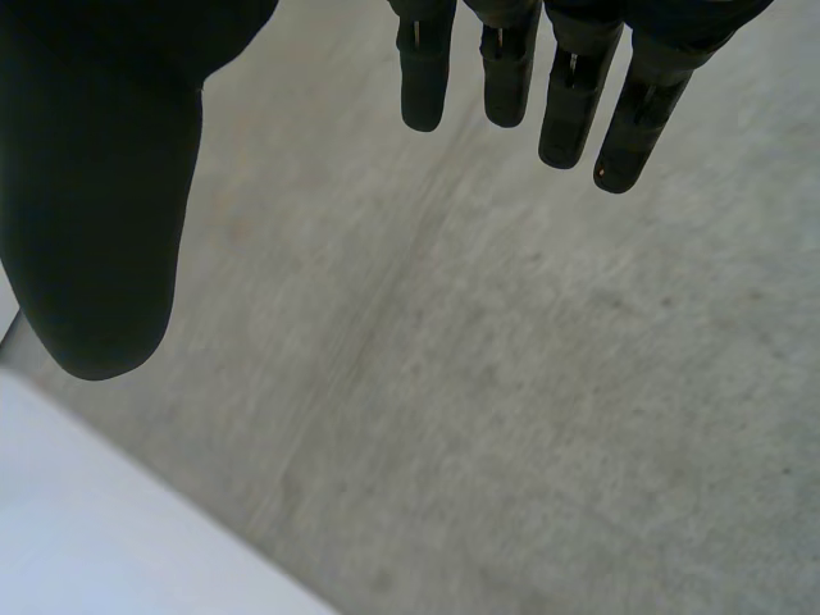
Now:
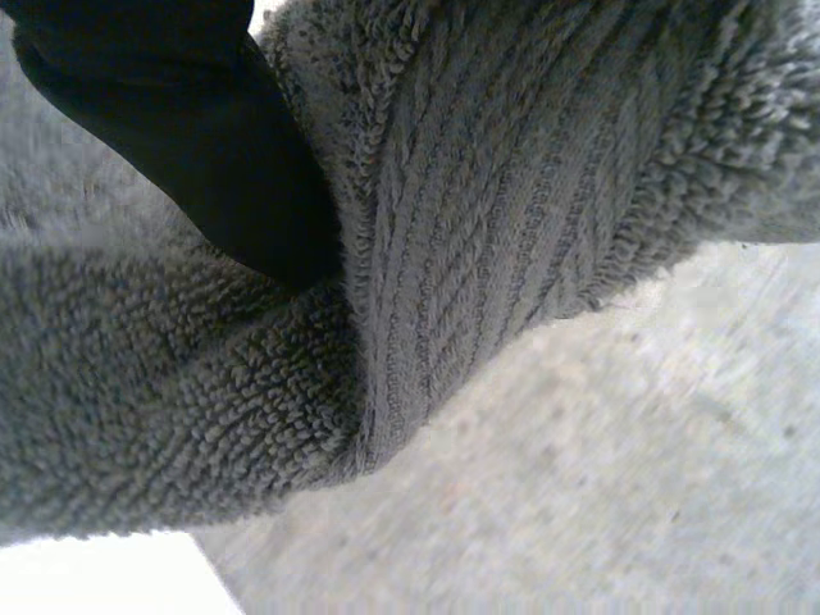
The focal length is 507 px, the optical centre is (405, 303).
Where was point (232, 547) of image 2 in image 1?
[254, 519]
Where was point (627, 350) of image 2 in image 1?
[532, 268]
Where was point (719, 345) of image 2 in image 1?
[602, 246]
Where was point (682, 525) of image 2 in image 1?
[601, 396]
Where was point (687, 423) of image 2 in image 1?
[590, 316]
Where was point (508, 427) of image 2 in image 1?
[452, 358]
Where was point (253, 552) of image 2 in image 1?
[272, 518]
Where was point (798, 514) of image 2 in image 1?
[683, 362]
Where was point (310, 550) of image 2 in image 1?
[319, 501]
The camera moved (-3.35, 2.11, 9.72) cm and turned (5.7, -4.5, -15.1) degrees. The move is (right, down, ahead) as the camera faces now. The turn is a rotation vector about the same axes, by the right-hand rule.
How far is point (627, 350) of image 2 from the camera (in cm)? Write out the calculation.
In image 1: (532, 268)
Lens distortion: small
Corrected for the turn = (532, 268) rotated by (-5.7, 4.5, 15.1) degrees = (573, 358)
Parallax in x = 573 - 627 = -54 px
Pixels from centre = 573 - 405 = 168 px
Depth = (focal length · move right - pixels from centre · move ahead) / parallax = (507 · (-3.35) - 168 · 9.72) / (-54) = (-1698.45 - 1632.96) / (-54) = -3331.41 / (-54) = 61.7 cm
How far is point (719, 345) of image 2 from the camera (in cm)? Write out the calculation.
In image 1: (602, 246)
Lens distortion: small
Corrected for the turn = (602, 246) rotated by (-5.7, 4.5, 15.1) degrees = (650, 355)
Parallax in x = 650 - 719 = -69 px
Pixels from centre = 650 - 405 = 245 px
Depth = (focal length · move right - pixels from centre · move ahead) / parallax = (507 · (-3.35) - 245 · 9.72) / (-69) = (-1698.45 - 2381.4) / (-69) = -4079.85 / (-69) = 59.1 cm
